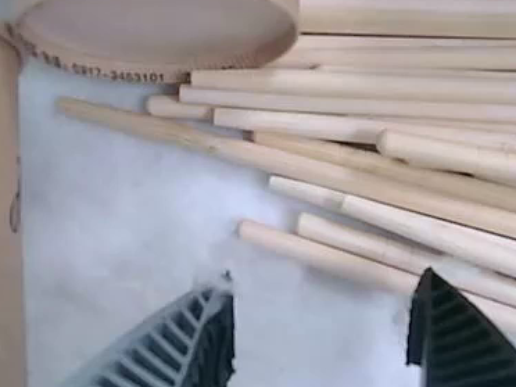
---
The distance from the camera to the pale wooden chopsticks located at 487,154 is 150 millimetres.
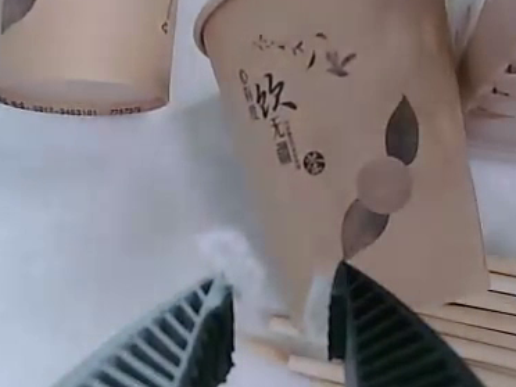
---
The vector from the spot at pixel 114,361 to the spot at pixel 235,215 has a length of 114 millimetres.
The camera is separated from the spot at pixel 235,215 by 217 millimetres.
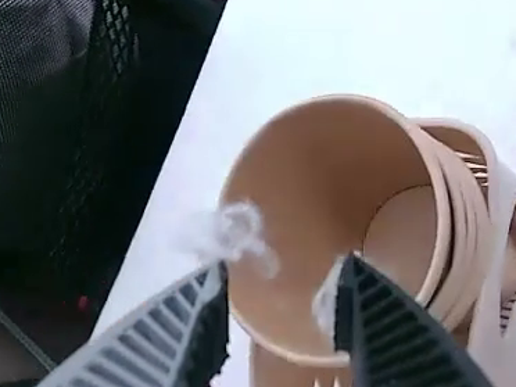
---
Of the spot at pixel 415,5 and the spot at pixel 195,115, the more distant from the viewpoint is the spot at pixel 195,115.
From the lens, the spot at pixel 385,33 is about 377 millimetres away.
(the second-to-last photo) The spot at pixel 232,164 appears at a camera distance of 219 millimetres.
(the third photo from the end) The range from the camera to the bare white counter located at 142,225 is 163 millimetres.
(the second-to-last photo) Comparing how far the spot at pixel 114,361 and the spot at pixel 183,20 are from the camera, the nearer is the spot at pixel 114,361.
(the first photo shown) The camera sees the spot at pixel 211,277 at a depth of 162 millimetres.
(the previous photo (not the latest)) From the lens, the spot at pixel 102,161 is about 221 millimetres away.
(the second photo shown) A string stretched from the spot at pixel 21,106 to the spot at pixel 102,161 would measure 36 millimetres.
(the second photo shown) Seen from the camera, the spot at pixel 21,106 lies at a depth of 194 millimetres.
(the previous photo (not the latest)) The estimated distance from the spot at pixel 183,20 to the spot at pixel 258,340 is 114 millimetres.
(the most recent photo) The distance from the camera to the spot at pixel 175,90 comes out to 719 millimetres.
